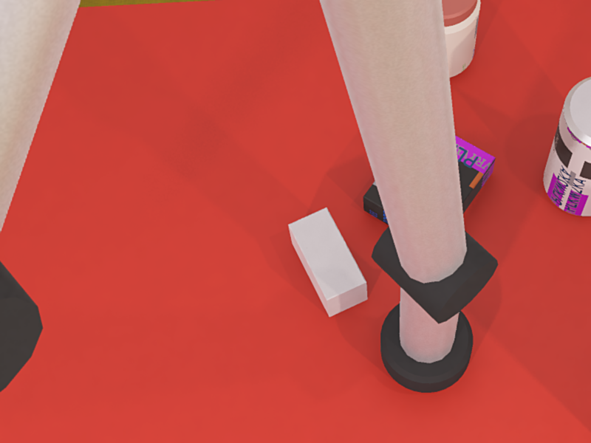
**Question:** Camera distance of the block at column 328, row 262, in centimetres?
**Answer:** 81.9 cm.

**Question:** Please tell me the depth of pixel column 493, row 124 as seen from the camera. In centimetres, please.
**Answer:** 90.6 cm.

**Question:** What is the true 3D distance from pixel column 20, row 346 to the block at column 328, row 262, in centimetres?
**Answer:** 54.8 cm.

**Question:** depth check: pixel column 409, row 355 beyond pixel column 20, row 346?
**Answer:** Yes.

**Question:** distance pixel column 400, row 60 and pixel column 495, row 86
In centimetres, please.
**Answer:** 57.9 cm.

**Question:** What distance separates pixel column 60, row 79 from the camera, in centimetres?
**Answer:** 96.5 cm.

